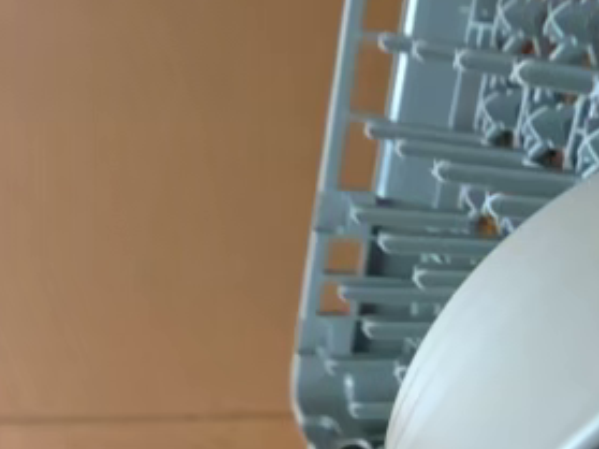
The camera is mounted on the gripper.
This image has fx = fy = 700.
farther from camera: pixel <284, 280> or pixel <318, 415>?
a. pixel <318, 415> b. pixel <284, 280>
b
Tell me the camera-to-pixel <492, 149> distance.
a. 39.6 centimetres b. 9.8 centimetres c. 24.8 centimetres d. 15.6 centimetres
a
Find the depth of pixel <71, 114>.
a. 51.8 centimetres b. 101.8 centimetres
a
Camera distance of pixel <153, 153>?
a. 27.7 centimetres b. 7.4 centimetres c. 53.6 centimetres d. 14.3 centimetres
c
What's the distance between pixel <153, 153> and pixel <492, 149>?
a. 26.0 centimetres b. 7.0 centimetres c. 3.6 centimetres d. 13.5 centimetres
a
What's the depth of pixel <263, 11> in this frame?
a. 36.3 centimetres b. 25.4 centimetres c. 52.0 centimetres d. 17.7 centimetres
c
